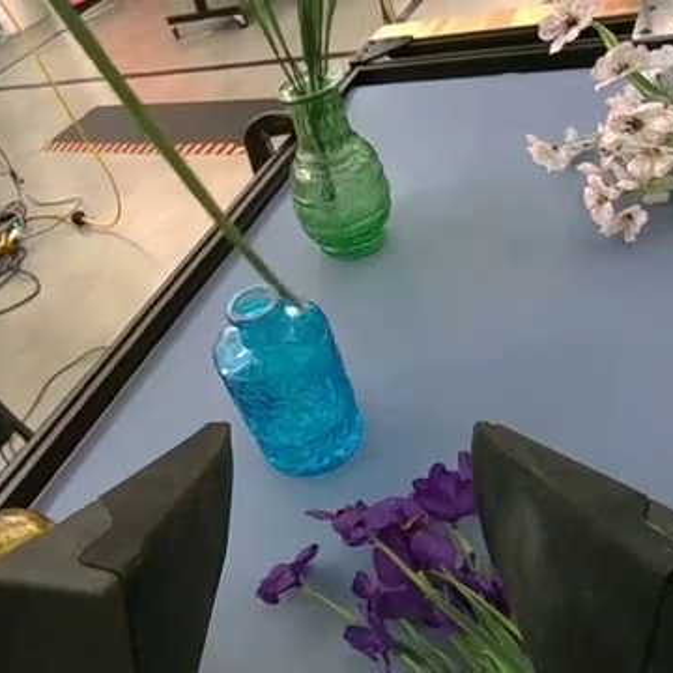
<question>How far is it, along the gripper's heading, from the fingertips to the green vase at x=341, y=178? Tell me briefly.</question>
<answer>35.2 cm ahead.</answer>
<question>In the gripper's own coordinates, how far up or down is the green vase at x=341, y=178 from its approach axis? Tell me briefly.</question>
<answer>Roughly 1.7 cm up.</answer>
